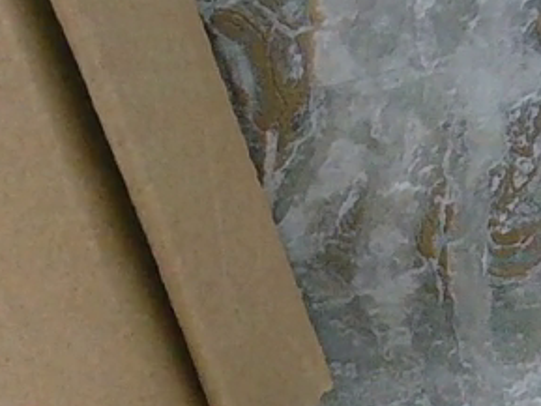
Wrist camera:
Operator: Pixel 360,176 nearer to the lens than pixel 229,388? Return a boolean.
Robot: False
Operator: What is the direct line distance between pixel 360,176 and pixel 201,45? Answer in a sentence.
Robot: The distance from pixel 360,176 to pixel 201,45 is 3.5 cm.
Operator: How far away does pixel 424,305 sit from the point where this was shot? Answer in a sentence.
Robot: From where the picture was taken, pixel 424,305 is about 13.1 cm away.
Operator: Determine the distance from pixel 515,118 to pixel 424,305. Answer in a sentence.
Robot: A string stretched from pixel 515,118 to pixel 424,305 would measure 3.6 cm.
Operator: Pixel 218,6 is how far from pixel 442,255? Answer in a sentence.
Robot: Pixel 442,255 and pixel 218,6 sit about 5.9 cm from each other.
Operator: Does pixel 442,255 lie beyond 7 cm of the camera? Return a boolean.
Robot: True
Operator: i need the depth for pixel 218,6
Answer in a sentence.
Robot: Pixel 218,6 appears at a camera distance of 13.3 cm.
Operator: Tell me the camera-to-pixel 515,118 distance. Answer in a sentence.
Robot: Measured from the camera, pixel 515,118 is 11.9 cm away.
